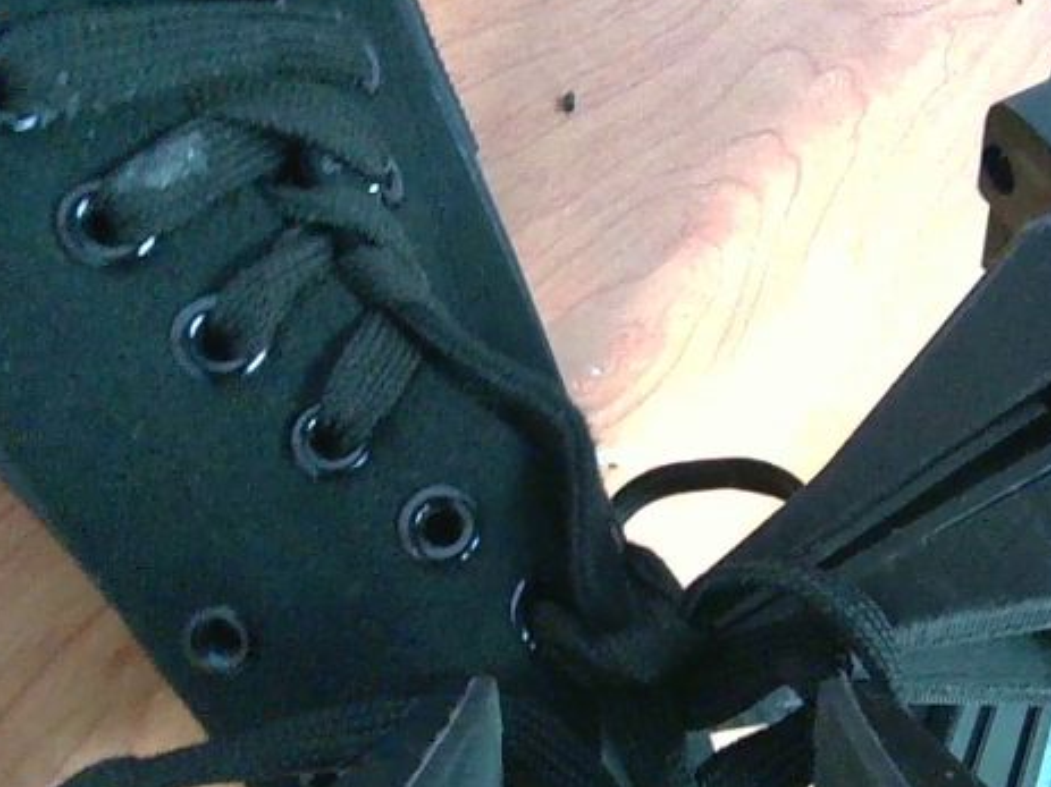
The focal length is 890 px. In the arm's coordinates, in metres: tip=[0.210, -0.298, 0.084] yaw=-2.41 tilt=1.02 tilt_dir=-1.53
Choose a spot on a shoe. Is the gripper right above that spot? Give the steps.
Shoe: at (144, 386)
Spot straight below the gripper: (599, 730)
Offset right in the picture ≈ -0.046 m
Offset up in the picture ≈ 0.035 m
Picture right, in the arm's axes = (cos(yaw), sin(yaw)) = (cos(-2.41), sin(-2.41)) = (-0.744, -0.668)
Picture up, in the arm's axes = (-sin(yaw), cos(yaw)) = (0.668, -0.744)
Move = offset right × picture right + offset up × picture up = -0.046 × (-0.744, -0.668) + 0.035 × (0.668, -0.744) = (0.058, 0.005) m
New position = tip + move = (0.210, -0.298) + (0.058, 0.005) = (0.268, -0.293) m
Length of the move = √(0.058² + 0.005²) = 0.058 m
Lined up (within 0.02 m)? 0.058 ≥ 0.02, so no
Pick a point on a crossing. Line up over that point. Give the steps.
Crossing: at (620, 638)
Spot straight below the gripper: (599, 730)
Offset right in the picture ≈ 0.002 m
Offset up in the picture ≈ 0.009 m
Picture right, in the arm's axes = (cos(yaw), sin(yaw)) = (cos(-2.41), sin(-2.41)) = (-0.744, -0.668)
Picture up, in the arm's axes = (-sin(yaw), cos(yaw)) = (0.668, -0.744)
Move = offset right × picture right + offset up × picture up = 0.002 × (-0.744, -0.668) + 0.009 × (0.668, -0.744) = (0.005, -0.008) m
New position = tip + move = (0.210, -0.298) + (0.005, -0.008) = (0.215, -0.306) m
Length of the move = √(0.005² + (-0.008)²) = 0.009 m
Lined up before moving (within 0.02 m)? 0.009 < 0.02, so yes
